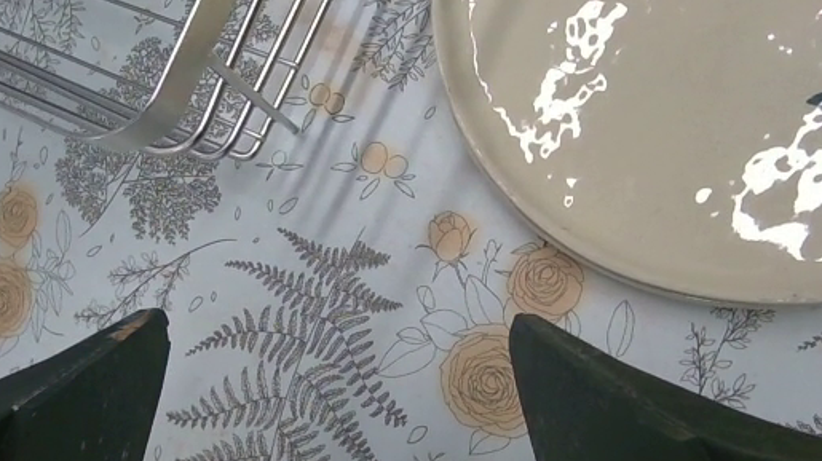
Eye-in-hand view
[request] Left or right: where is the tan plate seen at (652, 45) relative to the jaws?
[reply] Right
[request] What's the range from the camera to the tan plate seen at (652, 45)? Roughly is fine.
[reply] Around 8 inches
